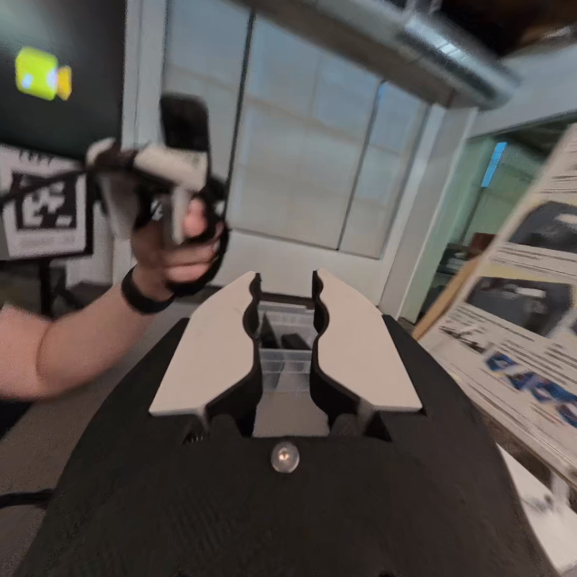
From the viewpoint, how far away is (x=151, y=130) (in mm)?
2314

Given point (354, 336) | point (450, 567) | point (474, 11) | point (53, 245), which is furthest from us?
point (474, 11)

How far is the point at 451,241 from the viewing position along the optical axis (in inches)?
150.67

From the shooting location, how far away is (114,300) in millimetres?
295

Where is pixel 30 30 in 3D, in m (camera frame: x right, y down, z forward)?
(-0.999, -0.997, 0.936)

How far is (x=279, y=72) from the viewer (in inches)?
98.80

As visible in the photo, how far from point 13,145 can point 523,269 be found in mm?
1066

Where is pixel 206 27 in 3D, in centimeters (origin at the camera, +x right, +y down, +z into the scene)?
(-76.2, -241.1, 223.6)

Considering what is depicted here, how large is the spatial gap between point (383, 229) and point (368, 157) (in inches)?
37.83

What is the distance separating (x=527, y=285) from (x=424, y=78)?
3.692 m

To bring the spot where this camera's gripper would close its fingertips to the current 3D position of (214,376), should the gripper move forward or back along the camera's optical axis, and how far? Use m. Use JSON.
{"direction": "back", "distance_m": 0.073}

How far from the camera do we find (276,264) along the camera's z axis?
3.101 meters

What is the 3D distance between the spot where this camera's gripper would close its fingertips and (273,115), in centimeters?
309.6

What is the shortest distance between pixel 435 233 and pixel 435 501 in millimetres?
3817

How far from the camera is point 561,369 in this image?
297 millimetres

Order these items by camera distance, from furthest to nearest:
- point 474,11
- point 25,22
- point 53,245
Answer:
point 474,11
point 25,22
point 53,245

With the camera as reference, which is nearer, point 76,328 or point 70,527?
point 70,527

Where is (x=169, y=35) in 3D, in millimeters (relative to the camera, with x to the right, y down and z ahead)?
(-1071, -2285, 2188)

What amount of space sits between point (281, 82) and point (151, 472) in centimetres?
332.6

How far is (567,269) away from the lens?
0.331 metres

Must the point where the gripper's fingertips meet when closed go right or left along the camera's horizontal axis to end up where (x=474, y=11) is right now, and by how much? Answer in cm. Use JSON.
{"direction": "right", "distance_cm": 187.9}

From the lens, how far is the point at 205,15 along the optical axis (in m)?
2.211

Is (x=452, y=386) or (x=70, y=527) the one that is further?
(x=452, y=386)

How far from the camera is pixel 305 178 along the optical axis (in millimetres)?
2917

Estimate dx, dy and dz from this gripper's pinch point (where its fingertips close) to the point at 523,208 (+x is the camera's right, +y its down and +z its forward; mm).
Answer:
(394, -126, 261)

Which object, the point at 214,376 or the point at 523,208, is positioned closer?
the point at 214,376

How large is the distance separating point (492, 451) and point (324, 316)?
5.8cm
